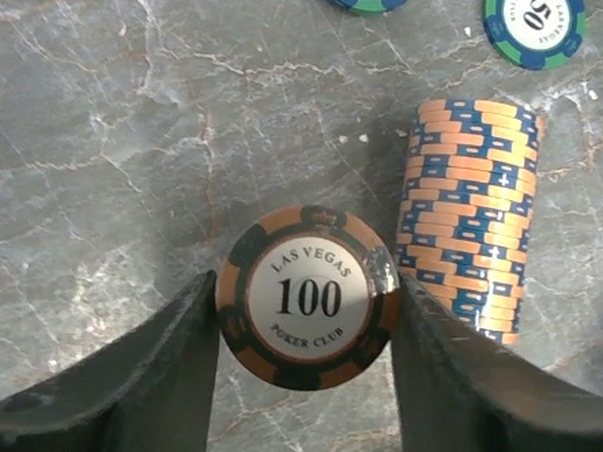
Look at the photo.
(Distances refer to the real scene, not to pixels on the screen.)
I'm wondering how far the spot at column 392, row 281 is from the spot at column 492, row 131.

62 millimetres.

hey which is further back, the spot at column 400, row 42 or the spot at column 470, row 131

The spot at column 400, row 42.

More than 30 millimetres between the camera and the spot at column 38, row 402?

Yes.

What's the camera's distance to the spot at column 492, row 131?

164 millimetres.

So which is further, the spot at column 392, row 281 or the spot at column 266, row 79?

The spot at column 266, row 79.

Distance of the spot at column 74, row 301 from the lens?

182 millimetres.

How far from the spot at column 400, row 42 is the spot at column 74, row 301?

137 millimetres.

